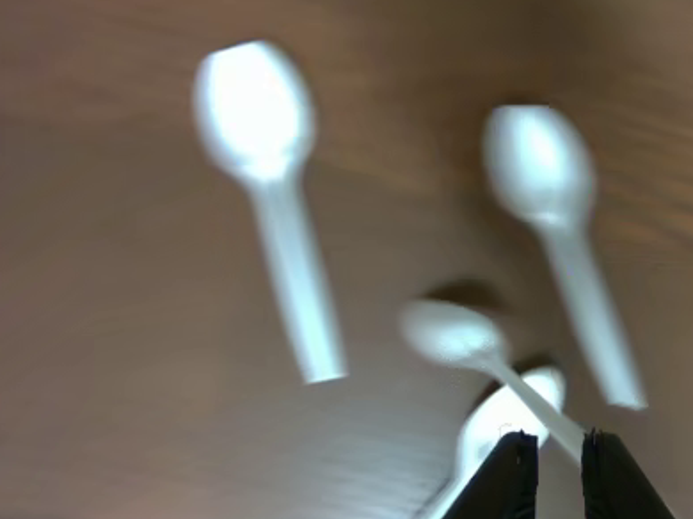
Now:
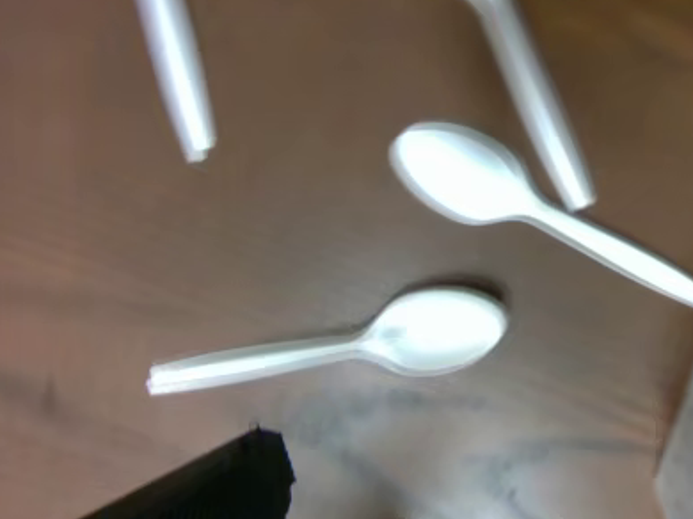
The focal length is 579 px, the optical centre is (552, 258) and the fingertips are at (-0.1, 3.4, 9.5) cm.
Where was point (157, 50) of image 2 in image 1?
[283, 296]
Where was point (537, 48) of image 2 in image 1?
[602, 272]
